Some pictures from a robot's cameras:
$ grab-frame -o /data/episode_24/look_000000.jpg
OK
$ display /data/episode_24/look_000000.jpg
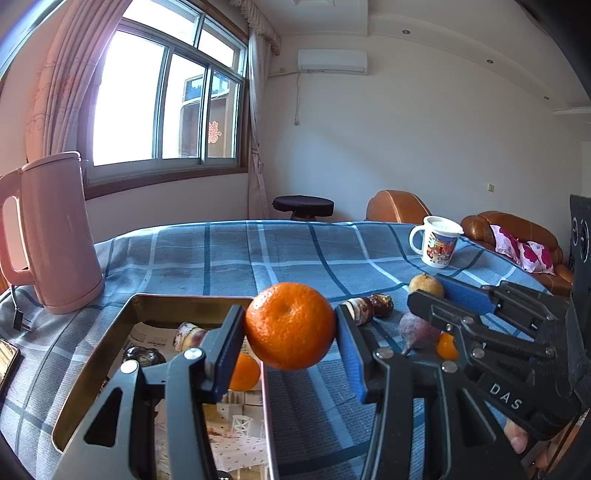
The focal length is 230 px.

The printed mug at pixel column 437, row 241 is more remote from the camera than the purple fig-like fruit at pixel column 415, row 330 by 20.7 cm.
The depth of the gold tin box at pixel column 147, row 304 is 21.5 cm.
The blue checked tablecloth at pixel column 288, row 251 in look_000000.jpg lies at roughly 41.4 cm from the camera.
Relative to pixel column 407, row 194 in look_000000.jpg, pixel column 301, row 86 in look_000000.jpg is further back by 68.8 cm.
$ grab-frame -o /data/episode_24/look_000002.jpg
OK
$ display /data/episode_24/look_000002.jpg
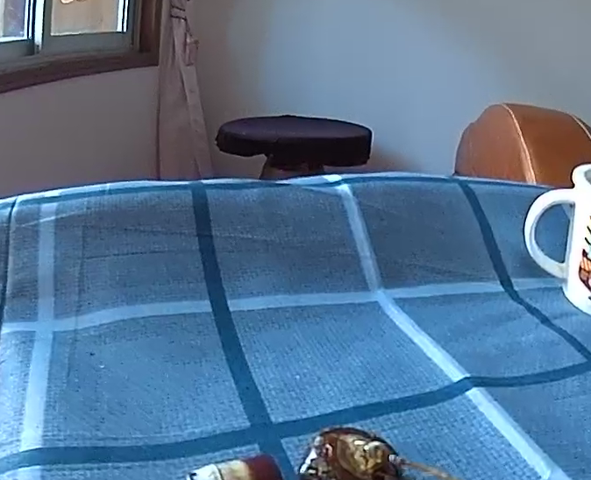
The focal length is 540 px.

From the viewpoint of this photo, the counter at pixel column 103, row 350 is 27.0 cm away.
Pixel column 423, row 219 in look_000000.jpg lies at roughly 121.1 cm from the camera.
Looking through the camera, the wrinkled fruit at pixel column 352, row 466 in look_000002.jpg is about 17.6 cm away.
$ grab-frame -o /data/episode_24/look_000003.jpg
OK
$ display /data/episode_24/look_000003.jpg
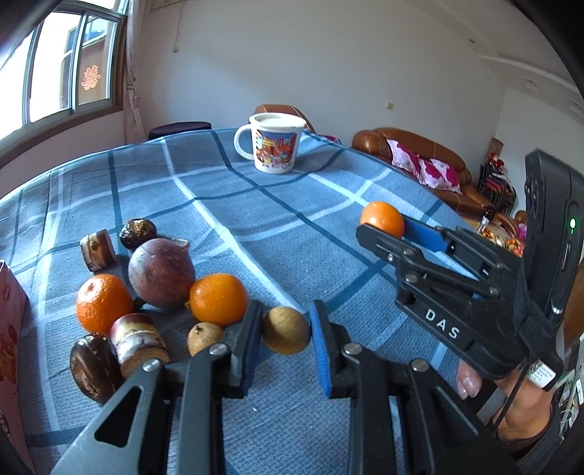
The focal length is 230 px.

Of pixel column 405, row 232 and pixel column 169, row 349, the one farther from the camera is pixel column 405, row 232.
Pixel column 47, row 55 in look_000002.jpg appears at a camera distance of 161.9 cm.
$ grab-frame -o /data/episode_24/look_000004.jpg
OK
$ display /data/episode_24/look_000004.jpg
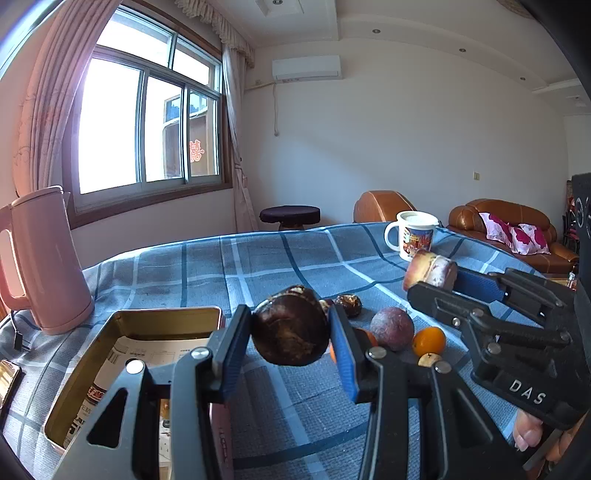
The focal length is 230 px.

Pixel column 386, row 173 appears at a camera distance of 225.8 cm.
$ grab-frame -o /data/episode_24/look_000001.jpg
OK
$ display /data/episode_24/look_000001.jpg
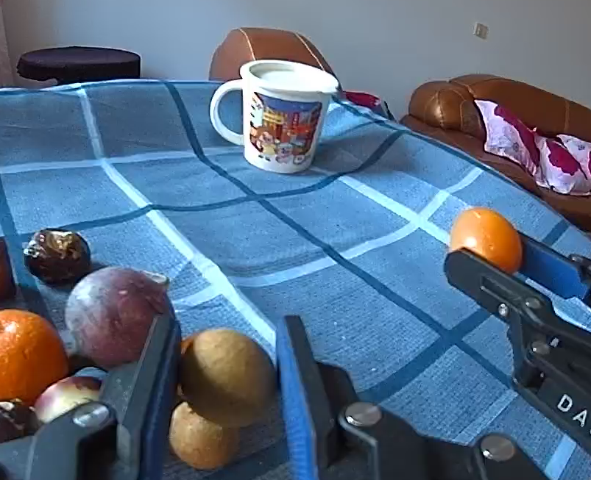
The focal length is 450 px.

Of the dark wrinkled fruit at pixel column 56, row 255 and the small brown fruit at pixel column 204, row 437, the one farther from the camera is the dark wrinkled fruit.
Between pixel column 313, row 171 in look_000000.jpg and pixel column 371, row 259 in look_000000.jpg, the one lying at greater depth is pixel column 313, row 171 in look_000000.jpg.
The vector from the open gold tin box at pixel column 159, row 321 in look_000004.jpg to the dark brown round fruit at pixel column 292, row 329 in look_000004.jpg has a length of 20.7 cm.
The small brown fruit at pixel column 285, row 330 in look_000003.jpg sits 10.6 cm from the camera.
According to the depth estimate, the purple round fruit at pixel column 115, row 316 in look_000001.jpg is 16.6 cm from the camera.
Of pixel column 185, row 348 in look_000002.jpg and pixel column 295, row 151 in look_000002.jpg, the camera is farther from pixel column 295, row 151 in look_000002.jpg.
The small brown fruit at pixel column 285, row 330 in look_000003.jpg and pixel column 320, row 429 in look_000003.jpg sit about 6.8 cm from each other.
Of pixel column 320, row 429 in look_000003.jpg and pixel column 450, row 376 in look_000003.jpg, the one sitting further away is pixel column 450, row 376 in look_000003.jpg.
